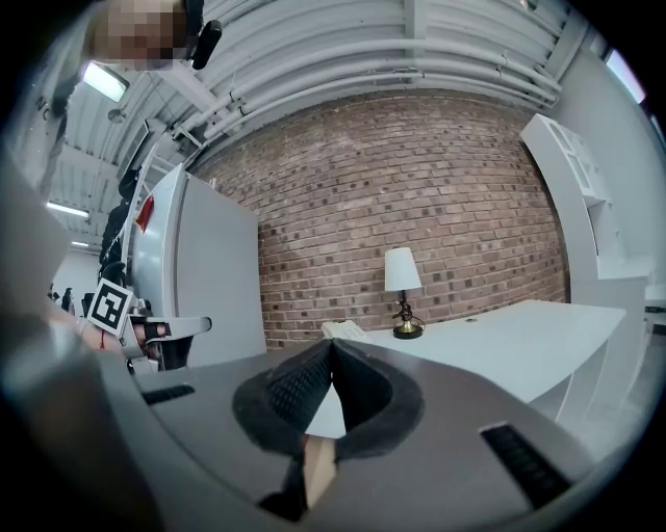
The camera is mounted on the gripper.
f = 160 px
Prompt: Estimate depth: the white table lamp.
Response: 600 mm.

